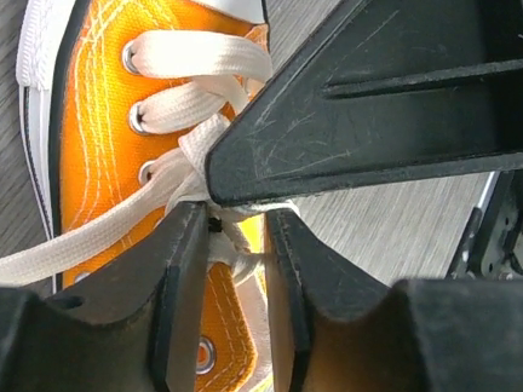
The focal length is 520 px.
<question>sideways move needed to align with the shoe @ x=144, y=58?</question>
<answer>23 mm left</answer>
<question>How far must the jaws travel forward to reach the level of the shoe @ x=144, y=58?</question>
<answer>26 mm</answer>
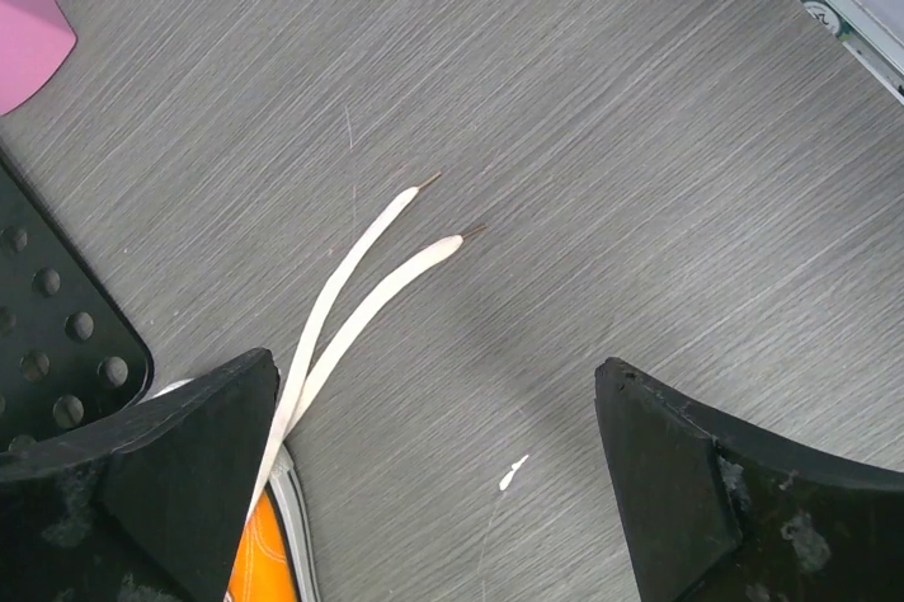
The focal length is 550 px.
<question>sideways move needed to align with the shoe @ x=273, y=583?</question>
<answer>100 mm left</answer>
